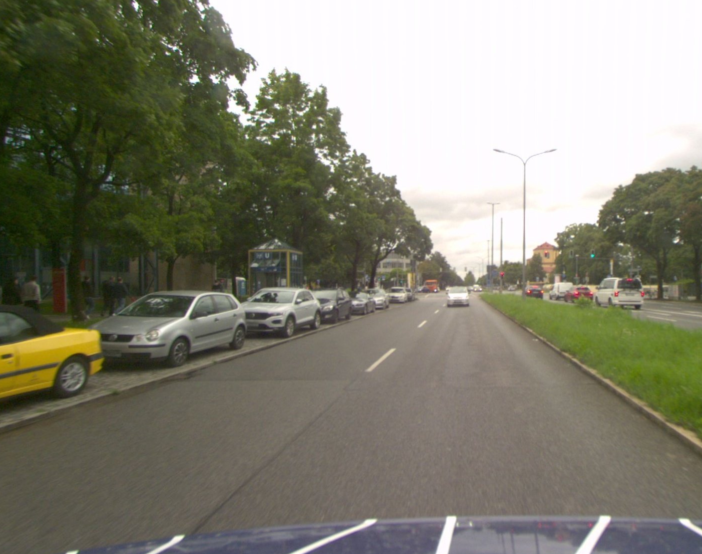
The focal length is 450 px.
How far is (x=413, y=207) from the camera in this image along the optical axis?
162 ft

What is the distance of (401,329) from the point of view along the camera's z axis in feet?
55.5

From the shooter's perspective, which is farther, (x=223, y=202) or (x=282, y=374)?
(x=223, y=202)

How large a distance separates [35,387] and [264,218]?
35855mm

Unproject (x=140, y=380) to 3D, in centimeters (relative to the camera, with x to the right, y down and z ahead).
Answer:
(-365, 191, 933)

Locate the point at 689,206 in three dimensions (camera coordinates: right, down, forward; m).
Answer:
(25.90, -5.48, 30.11)

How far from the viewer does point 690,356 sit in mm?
6666

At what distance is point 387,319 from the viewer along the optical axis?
21.7 meters

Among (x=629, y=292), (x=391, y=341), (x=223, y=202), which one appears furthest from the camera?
(x=223, y=202)

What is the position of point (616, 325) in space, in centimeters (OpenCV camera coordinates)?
(741, 135, 1132)

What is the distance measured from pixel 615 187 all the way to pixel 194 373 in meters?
48.6

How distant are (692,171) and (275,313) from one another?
4127 centimetres

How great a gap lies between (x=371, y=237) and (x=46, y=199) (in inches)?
947

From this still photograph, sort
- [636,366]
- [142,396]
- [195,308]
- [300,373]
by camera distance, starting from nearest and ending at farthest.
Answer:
[636,366], [142,396], [300,373], [195,308]

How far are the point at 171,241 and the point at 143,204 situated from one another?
3.59 m

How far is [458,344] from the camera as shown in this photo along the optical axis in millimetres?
12133

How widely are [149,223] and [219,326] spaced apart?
46.7 feet

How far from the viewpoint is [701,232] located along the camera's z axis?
33.9 metres

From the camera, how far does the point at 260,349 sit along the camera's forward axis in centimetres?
1303

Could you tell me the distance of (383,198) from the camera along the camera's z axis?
4330 cm

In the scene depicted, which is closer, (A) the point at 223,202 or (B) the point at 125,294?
(B) the point at 125,294

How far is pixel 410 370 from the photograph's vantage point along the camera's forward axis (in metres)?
9.00

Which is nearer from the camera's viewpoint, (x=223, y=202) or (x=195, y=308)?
(x=195, y=308)
